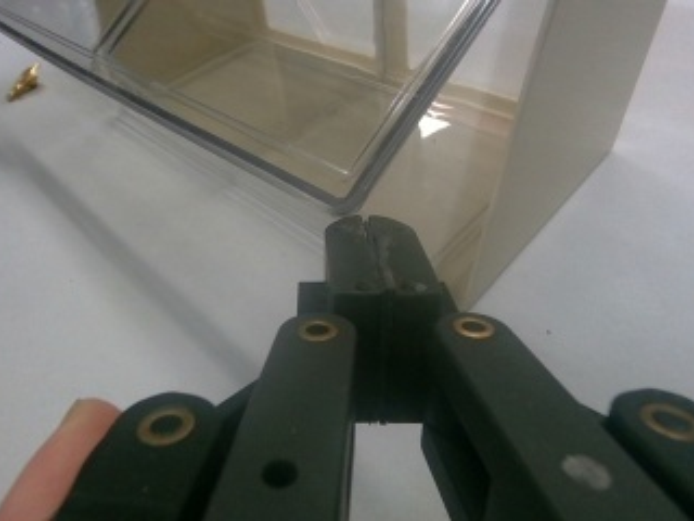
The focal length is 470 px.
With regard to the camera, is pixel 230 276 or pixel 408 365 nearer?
pixel 408 365

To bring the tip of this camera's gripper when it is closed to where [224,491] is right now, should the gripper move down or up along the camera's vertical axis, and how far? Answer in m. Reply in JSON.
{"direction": "down", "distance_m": 0.017}

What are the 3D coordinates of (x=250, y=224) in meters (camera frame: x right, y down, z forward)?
(-0.046, -0.017, 0.221)

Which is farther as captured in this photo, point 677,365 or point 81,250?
point 81,250

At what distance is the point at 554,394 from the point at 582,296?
0.441 ft

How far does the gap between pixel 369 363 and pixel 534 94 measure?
0.098 meters

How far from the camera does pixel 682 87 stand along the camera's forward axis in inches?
10.75

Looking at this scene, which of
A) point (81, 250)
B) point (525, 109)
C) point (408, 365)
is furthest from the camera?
point (81, 250)

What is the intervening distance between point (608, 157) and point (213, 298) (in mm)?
200

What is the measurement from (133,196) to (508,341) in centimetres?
22.3

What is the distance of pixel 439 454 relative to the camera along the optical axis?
2.99 inches

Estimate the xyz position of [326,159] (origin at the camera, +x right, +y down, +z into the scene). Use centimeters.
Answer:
(-1.1, -5.2, 24.5)

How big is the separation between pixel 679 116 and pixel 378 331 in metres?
0.257

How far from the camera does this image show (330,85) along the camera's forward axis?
0.967ft

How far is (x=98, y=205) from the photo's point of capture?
0.790ft

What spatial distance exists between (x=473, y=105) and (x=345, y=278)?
212mm

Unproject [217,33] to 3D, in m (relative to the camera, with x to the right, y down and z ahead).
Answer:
(-0.091, -0.160, 0.327)

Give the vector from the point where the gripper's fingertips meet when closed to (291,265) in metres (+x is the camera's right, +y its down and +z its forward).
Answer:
(-0.029, -0.004, 0.089)

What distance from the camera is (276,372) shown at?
0.066 meters

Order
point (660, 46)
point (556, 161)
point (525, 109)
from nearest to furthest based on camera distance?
point (525, 109) < point (556, 161) < point (660, 46)

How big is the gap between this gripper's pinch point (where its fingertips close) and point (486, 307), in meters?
0.084

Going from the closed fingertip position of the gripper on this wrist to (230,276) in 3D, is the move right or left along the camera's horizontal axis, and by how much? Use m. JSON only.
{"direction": "left", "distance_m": 0.054}

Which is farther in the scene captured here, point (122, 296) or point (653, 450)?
point (122, 296)

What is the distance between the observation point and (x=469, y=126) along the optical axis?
25.3 cm

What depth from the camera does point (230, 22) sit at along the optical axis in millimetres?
330

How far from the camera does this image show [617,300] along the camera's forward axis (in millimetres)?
178

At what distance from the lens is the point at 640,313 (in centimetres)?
17.4
